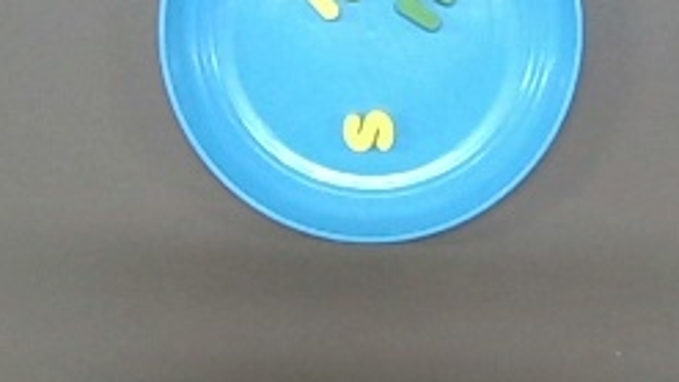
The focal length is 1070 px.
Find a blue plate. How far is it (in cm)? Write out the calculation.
Location: (372, 12)
Edge pixels: (160, 30), (581, 30)
Apparent size = 581 - 160 = 421 px
Real size ≈ 19.6 cm
Distance from the camera = focal length × real size / apparent size = 1070 × 19.6 / 421 = 49.8 cm
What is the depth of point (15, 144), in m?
0.52
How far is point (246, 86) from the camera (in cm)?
51.5
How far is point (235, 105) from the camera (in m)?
0.51
